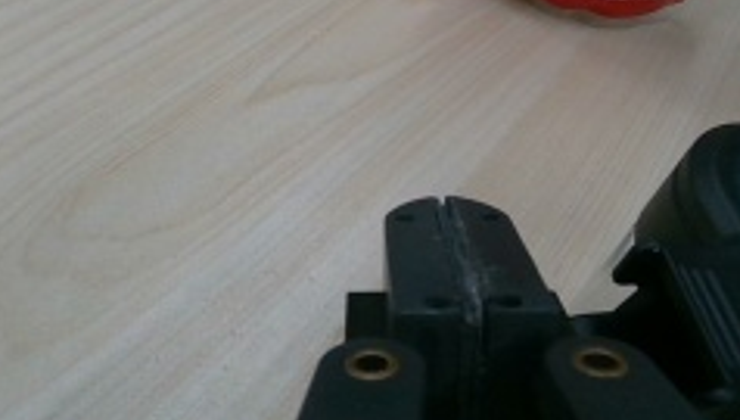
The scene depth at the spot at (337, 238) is 190 millimeters.
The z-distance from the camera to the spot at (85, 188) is 184 millimeters.
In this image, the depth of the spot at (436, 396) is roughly 80 millimeters.
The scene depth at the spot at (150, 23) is 229 millimeters.
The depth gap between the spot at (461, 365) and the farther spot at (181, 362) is 79 millimeters.
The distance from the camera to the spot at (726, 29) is 303 millimeters.
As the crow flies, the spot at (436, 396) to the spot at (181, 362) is 96 millimeters.
